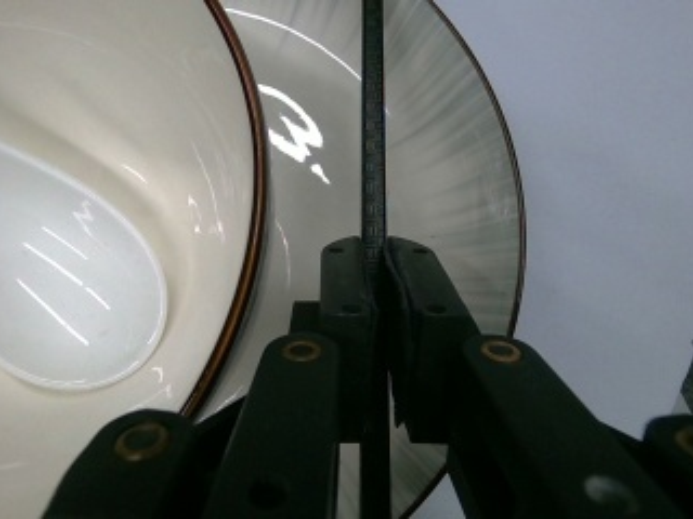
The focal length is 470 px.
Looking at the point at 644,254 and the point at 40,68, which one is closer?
the point at 40,68

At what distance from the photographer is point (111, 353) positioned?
10.8 centimetres

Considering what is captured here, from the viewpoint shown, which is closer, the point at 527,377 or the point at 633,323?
the point at 527,377

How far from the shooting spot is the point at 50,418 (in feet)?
0.371

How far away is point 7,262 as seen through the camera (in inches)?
3.92

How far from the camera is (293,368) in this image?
0.067 m

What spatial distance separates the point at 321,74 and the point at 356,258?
68 millimetres

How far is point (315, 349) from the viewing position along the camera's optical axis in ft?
0.236

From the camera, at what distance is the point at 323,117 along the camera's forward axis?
0.134 metres

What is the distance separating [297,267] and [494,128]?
0.202 feet

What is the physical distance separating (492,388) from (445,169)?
0.232 feet

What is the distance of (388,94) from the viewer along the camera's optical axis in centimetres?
12.8

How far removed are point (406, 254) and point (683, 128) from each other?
0.122m

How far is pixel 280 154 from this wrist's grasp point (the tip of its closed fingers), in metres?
0.048

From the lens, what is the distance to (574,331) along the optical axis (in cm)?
14.1

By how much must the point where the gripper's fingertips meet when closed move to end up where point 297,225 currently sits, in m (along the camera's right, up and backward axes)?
(-0.019, 0.016, -0.018)

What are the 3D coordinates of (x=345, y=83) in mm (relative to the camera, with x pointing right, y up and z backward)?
(0, 50, -134)

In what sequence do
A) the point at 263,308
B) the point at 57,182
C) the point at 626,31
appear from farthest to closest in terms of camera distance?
the point at 626,31 > the point at 263,308 > the point at 57,182

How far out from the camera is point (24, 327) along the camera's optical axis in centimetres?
10.3

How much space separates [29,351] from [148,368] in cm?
2.6

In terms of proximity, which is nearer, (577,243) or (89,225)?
(89,225)

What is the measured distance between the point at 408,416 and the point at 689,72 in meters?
0.156

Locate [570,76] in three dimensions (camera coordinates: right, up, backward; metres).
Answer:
(0.073, 0.060, -0.155)

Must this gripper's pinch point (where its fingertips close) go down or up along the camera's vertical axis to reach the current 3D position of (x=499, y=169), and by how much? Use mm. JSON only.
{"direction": "up", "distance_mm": 28}

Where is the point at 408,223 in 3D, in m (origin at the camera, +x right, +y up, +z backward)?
(0.016, 0.010, -0.126)

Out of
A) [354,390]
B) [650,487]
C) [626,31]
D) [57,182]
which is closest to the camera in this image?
[650,487]

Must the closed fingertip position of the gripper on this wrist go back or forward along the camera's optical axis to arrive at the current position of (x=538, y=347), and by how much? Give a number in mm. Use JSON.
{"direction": "forward", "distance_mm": 27}
